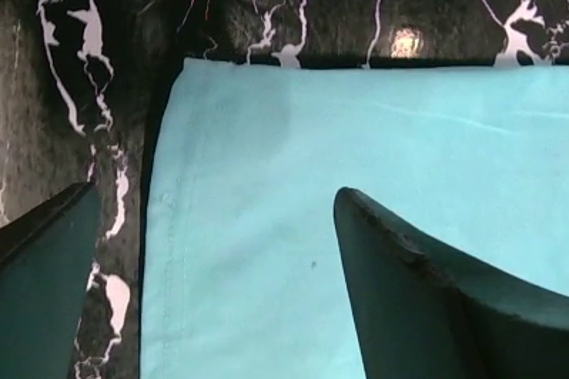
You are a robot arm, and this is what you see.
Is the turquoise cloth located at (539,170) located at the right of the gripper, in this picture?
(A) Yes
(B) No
A

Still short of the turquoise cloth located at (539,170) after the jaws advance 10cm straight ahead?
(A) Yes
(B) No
B

